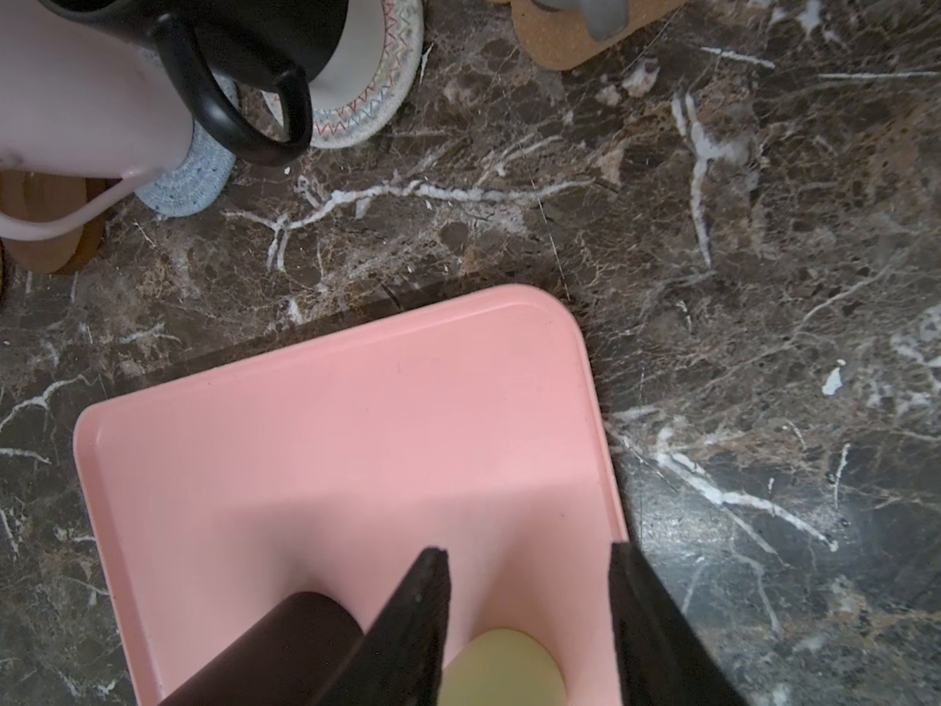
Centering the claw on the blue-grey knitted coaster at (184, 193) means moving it 8.4 in to the left and 1.6 in up.
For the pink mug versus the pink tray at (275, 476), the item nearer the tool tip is the pink tray.
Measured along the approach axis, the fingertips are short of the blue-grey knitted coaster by 8.3 in.
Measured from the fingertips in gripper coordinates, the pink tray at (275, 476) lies 6.2 in to the left, 4.3 in down and 5.4 in forward.
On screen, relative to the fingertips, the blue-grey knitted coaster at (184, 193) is higher.
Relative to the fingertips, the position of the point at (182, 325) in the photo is higher.
